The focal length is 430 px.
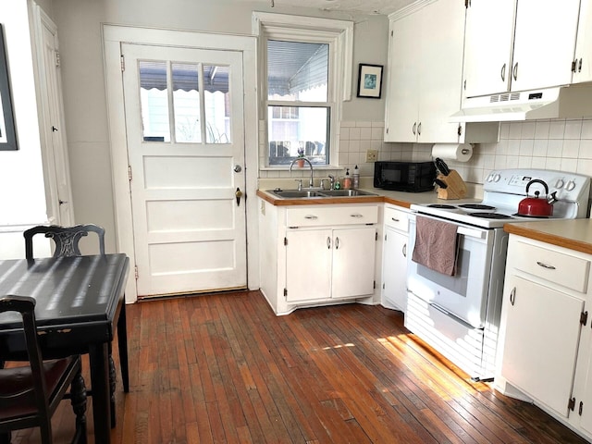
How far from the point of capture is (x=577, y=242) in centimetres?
181

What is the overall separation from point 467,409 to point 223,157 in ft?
8.36

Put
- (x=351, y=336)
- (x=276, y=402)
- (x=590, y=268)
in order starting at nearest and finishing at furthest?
(x=590, y=268)
(x=276, y=402)
(x=351, y=336)

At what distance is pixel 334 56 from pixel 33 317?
322 cm

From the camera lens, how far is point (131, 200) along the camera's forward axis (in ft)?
11.4

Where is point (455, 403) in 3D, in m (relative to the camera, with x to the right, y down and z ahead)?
(0.82, 0.93, 2.22)

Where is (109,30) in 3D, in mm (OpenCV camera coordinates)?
(-1382, -1417, 3203)

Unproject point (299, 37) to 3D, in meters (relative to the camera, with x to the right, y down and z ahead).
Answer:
(0.03, -1.56, 3.66)

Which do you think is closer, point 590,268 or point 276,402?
point 590,268

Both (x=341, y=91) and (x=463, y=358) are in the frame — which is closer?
(x=463, y=358)

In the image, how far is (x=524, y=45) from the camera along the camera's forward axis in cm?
243

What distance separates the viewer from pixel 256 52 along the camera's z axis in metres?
3.53

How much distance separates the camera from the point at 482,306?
7.63ft

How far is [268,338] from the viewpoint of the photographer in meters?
2.93

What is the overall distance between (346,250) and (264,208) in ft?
2.56

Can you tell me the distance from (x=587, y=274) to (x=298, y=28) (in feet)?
9.32

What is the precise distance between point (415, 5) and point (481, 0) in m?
0.73

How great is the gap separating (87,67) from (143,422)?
8.27 feet

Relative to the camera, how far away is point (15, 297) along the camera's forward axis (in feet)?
4.09

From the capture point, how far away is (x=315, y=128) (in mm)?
3887

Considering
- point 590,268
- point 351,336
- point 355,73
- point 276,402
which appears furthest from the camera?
point 355,73

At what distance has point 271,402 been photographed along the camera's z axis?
221cm

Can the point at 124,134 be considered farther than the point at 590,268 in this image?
Yes
